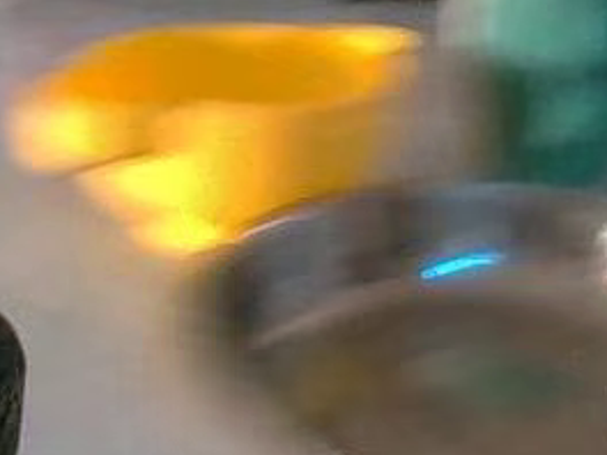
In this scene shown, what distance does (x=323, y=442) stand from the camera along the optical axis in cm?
21.3

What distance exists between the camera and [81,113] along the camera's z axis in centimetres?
27.3

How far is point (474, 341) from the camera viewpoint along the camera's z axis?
26.0 centimetres

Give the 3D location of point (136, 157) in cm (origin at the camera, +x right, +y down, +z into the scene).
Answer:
(-5.1, -2.1, 28.5)

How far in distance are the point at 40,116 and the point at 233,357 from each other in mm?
108

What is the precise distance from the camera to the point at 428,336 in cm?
26.0

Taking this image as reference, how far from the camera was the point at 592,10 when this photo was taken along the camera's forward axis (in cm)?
33.1

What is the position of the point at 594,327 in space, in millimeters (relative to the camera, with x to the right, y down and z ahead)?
(82, 29, 267)

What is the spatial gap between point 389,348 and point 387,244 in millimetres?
42

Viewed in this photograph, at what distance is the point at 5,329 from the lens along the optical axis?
0.094 meters

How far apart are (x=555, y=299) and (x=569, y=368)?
3.2 centimetres

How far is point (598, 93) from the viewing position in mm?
347

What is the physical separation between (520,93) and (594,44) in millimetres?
29

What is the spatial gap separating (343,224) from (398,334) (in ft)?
0.129

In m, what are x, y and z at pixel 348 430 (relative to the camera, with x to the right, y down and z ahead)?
(0.011, 0.049, 0.219)

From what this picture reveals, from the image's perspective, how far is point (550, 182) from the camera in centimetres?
36.6

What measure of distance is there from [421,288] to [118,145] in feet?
0.328

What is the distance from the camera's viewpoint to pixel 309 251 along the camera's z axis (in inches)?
10.57
